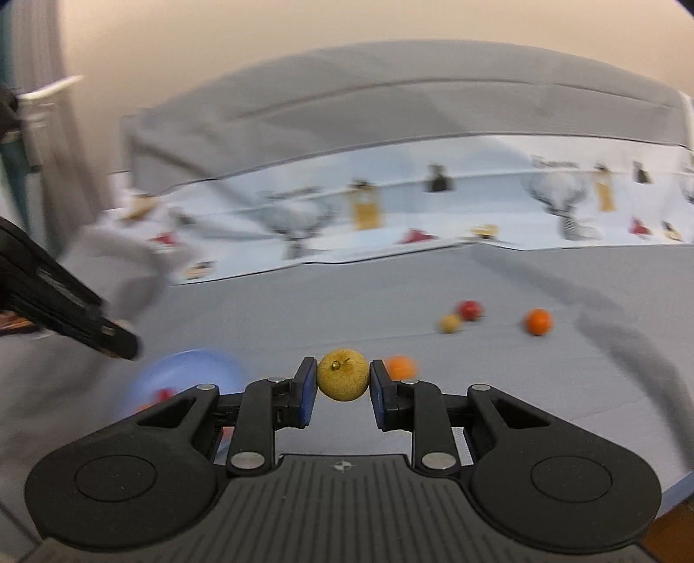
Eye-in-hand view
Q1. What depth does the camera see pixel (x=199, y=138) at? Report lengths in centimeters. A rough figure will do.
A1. 64 cm

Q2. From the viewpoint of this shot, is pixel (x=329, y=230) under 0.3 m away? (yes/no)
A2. No

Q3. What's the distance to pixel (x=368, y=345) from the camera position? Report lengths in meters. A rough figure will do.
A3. 0.44 m

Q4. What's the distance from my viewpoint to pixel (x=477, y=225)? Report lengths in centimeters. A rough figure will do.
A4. 63 cm

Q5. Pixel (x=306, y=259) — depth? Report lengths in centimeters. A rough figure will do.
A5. 65 cm

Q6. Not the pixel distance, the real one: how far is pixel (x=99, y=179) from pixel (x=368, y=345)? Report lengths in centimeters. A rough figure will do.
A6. 112 cm

